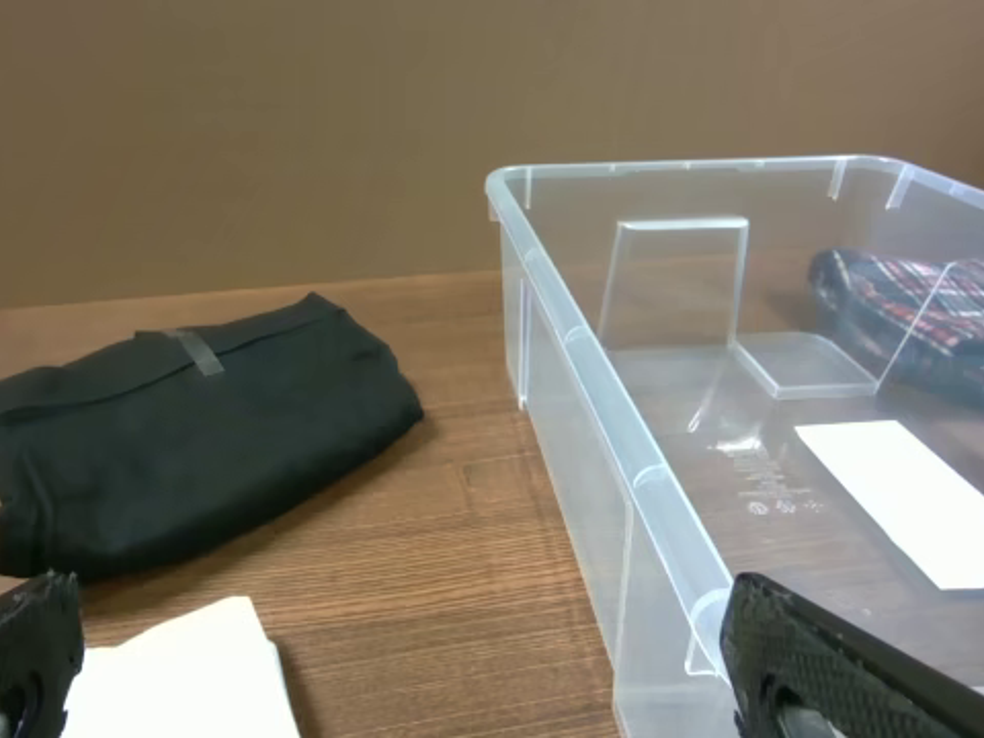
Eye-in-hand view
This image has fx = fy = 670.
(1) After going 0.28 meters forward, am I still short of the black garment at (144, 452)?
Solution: no
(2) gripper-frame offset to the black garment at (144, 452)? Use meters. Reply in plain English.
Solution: The hand-frame displacement from the fingertips to the black garment at (144, 452) is 0.136 meters left, 0.117 meters down and 0.219 meters forward.
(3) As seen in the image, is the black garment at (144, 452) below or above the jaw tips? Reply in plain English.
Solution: In the image, the black garment at (144, 452) is above the jaw tips.
